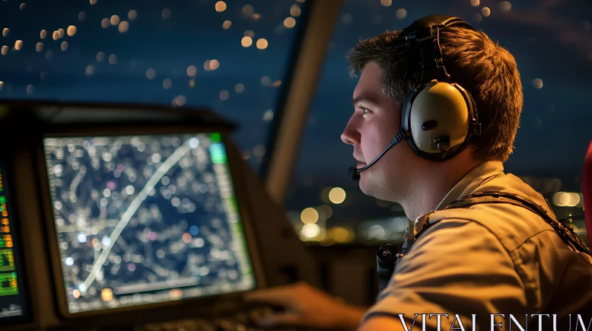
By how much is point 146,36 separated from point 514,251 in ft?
4.98

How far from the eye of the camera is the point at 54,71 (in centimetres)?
164

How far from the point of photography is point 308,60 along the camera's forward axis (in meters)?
2.28

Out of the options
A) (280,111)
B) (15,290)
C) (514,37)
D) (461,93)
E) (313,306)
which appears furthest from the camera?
(280,111)

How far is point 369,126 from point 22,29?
1008 mm

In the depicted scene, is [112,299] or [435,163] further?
[112,299]

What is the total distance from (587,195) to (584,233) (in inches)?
4.4

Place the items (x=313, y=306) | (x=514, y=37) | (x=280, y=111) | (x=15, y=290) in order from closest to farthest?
(x=15, y=290) < (x=313, y=306) < (x=514, y=37) < (x=280, y=111)

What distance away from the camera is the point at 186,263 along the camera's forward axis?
1370mm

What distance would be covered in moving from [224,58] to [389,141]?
4.07 feet

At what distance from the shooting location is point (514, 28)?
6.68 ft

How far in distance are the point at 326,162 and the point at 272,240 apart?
903 millimetres

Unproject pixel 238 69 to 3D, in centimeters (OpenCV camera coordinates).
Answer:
(-22, -37, 219)

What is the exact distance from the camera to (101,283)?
127 centimetres

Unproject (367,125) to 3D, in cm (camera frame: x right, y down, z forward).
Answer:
(13, -7, 107)

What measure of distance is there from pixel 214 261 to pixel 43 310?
1.31ft

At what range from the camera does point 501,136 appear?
1.01 meters

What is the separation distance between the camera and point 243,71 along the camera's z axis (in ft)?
7.24

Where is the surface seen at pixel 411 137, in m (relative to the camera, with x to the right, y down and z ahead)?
(0.20, -0.05, 0.98)

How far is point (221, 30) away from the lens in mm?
2124

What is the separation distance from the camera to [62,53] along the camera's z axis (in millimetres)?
1657

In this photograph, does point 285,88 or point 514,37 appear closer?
point 514,37

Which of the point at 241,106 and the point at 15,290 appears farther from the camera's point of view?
the point at 241,106
